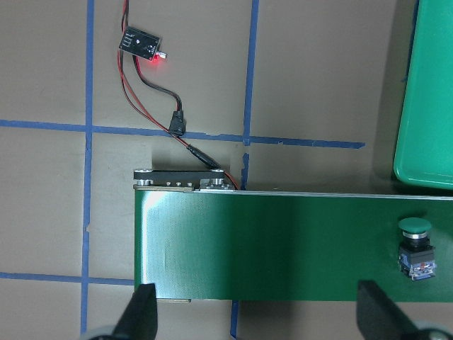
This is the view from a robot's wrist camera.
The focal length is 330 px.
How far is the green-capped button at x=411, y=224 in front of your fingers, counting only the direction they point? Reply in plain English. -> In the gripper's forward direction, the gap from the tips to the green-capped button at x=411, y=224 measures 27.8 cm.
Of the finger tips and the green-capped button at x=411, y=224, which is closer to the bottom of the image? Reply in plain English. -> The finger tips are closer to the bottom edge than the green-capped button at x=411, y=224.
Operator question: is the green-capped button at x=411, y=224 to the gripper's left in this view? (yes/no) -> No.
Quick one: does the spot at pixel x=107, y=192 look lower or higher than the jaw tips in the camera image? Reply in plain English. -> In the camera image, the spot at pixel x=107, y=192 appears higher than the jaw tips.
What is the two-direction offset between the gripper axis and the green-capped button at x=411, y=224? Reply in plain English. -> To center the green-capped button at x=411, y=224 on the tool axis, the gripper moves 23.1 cm to the right and 4.6 cm down.
